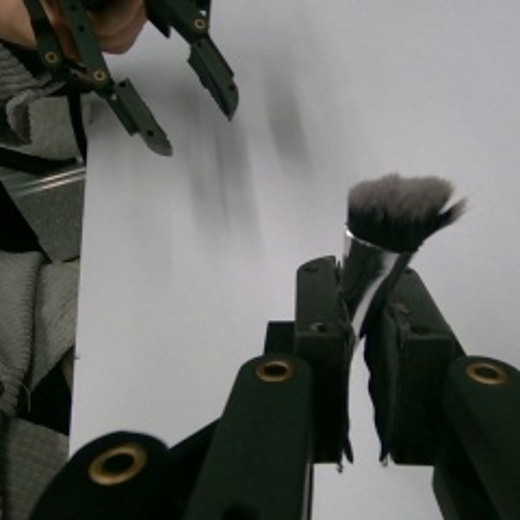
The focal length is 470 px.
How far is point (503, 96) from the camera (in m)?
0.301
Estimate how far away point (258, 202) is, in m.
0.294
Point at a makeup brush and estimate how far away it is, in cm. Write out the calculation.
Position in the image: (399, 211)
Endpoints: (348, 214), (408, 263)
Span in the image = sqrt((408 - 348)^2 + (263 - 214)^2) = 77 px
True span: about 1.2 cm
Distance from the camera = focal length * true span / span in the image = 470 * 1.2 / 77 = 7.3 cm
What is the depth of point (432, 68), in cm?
32.6
